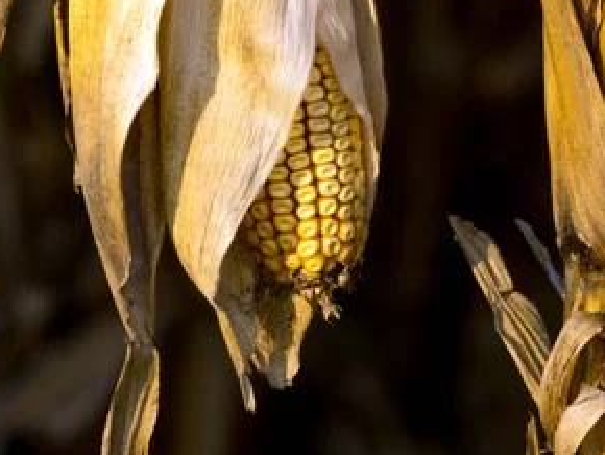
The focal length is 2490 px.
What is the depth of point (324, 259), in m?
0.761
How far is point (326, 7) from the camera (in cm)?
76.7
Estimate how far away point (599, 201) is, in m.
0.737
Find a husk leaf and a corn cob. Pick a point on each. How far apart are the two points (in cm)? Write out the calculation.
Husk leaf: at (243, 24), depth: about 74.6 cm
Corn cob: at (313, 193), depth: about 76.0 cm
Gap across the image: about 5.6 cm
Depth gap = 76.0 - 74.6 = 1.4 cm
Total distance = sqrt(gap across the image^2 + depth gap^2) = sqrt(5.6^2 + 1.4^2) = 5.8 cm
